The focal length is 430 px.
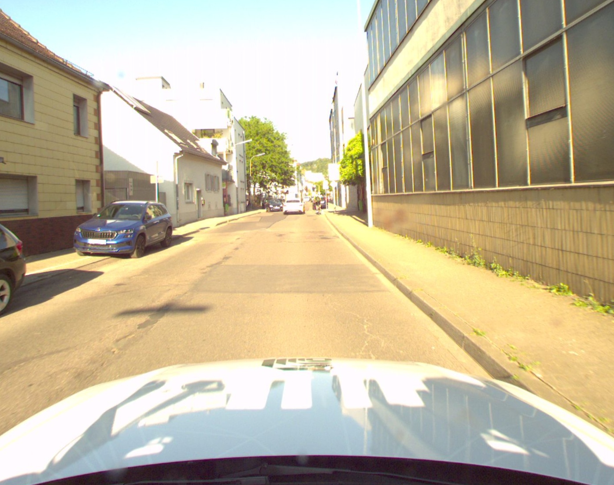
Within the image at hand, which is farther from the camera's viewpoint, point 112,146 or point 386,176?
point 112,146

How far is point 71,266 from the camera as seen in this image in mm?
11099

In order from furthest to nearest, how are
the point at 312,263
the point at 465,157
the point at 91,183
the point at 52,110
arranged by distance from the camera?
the point at 91,183
the point at 52,110
the point at 312,263
the point at 465,157

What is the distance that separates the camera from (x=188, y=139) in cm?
3211

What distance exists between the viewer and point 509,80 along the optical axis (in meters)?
6.62

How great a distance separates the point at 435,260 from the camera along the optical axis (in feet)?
30.3

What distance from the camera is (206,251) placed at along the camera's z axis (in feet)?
43.5

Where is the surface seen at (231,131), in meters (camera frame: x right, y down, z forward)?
(-7.77, -11.26, 42.54)

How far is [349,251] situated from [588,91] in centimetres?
791

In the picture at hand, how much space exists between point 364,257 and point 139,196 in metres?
14.0

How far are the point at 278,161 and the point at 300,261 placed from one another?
61.7 metres

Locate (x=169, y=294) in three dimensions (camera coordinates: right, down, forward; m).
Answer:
(-2.34, 0.86, 7.27)

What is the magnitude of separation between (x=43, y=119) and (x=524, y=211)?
44.5 ft

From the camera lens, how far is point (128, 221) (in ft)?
41.6

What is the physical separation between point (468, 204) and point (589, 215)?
3.38 meters

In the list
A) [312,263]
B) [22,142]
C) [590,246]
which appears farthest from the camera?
[22,142]

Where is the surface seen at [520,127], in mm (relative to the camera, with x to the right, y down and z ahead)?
(3234, -1744, 6465)

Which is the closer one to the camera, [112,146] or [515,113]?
[515,113]

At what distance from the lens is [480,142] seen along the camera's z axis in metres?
7.85

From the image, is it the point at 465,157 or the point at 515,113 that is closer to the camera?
the point at 515,113

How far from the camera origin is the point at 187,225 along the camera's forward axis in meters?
27.1

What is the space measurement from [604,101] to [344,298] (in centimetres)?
421

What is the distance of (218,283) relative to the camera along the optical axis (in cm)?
791
